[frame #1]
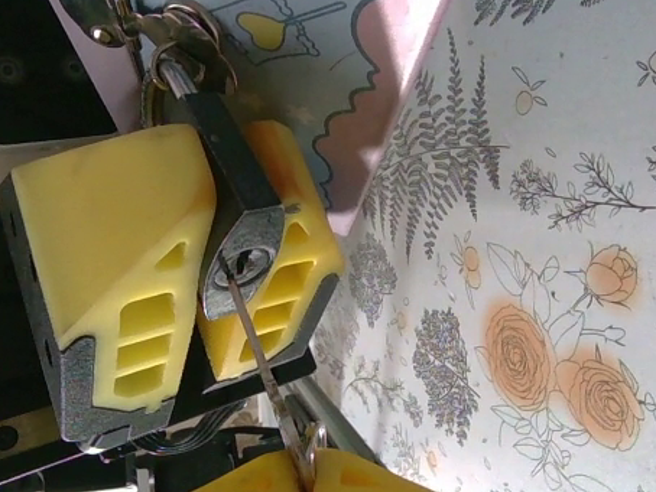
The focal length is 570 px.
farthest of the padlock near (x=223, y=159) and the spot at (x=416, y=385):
the spot at (x=416, y=385)
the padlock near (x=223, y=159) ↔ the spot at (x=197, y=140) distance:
0.5 centimetres
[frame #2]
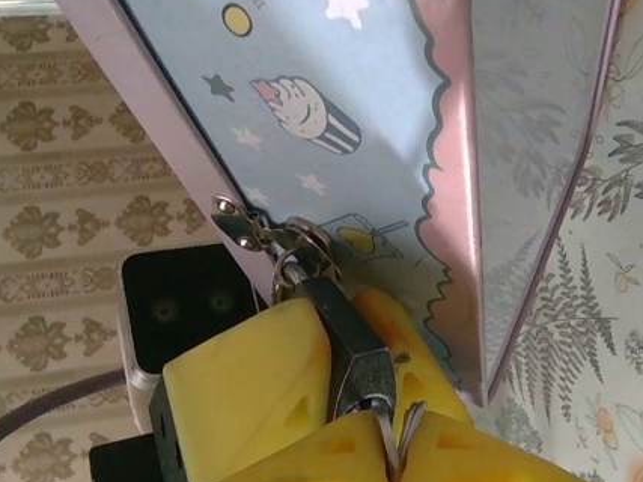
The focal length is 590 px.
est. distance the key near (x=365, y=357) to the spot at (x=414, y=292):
2.8 centimetres
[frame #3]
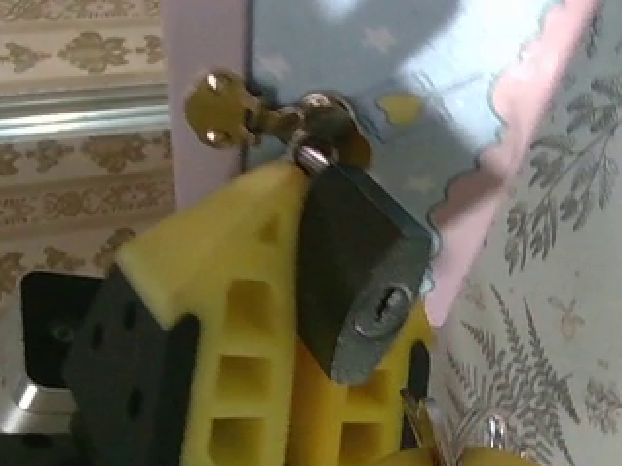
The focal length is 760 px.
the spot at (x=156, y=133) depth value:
93.6 centimetres
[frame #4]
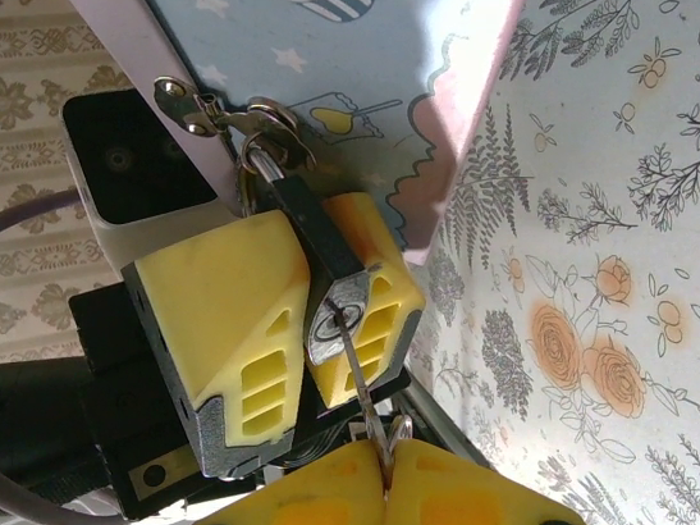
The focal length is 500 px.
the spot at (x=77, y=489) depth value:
19.7 centimetres
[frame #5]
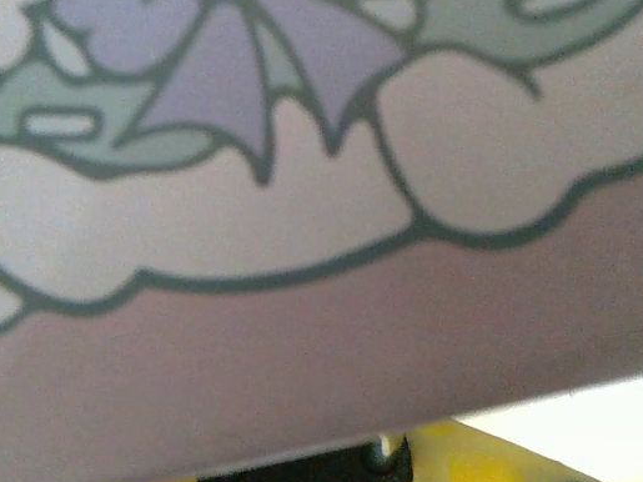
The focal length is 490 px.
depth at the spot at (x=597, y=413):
9.8 centimetres
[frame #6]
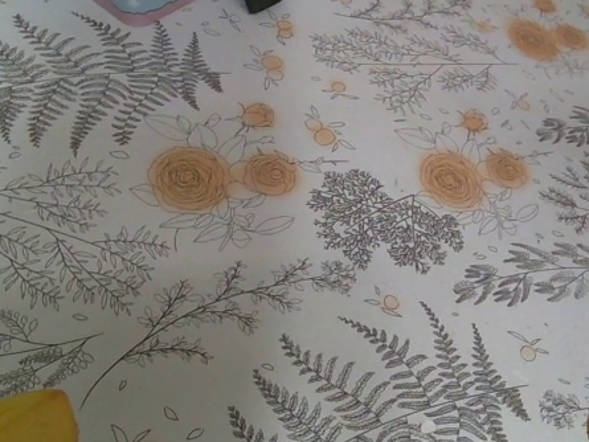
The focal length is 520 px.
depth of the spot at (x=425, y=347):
23.9 centimetres
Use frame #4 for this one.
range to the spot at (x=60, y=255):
72.7 centimetres
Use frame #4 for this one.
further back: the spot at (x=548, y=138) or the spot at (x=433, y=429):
the spot at (x=433, y=429)
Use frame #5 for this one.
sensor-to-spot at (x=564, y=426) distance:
9.8 centimetres
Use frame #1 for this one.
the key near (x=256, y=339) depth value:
10.8 centimetres
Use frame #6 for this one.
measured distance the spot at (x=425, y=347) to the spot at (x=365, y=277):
4.3 centimetres
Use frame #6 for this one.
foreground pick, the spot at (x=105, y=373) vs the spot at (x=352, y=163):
the spot at (x=105, y=373)
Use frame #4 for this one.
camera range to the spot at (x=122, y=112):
16.4 centimetres
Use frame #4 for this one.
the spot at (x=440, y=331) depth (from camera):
38.5 centimetres
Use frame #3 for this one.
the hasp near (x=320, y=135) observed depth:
15.3 centimetres
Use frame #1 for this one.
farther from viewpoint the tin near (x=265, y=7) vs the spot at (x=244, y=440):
the spot at (x=244, y=440)
